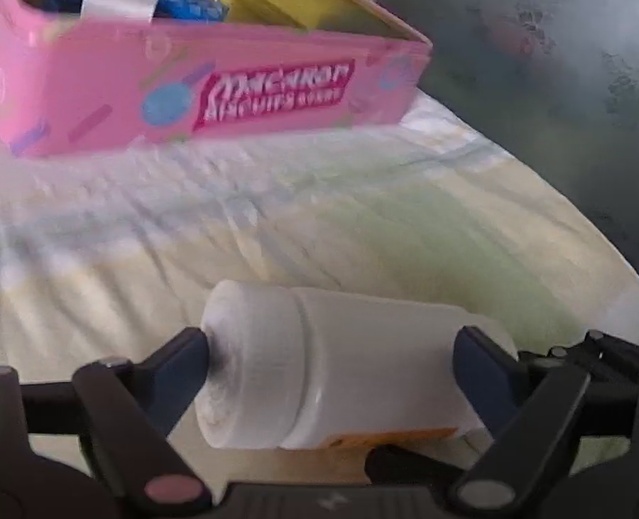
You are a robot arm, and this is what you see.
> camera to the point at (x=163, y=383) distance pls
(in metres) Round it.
approx. 0.11 metres
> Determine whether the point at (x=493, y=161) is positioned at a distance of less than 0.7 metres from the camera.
yes
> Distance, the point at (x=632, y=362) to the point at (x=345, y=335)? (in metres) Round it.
approx. 0.14 metres
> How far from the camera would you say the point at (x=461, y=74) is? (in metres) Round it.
approx. 0.56 metres
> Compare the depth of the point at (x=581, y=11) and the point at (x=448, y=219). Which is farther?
the point at (x=581, y=11)
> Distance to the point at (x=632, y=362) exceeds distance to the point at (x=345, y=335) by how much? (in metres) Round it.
approx. 0.06 metres
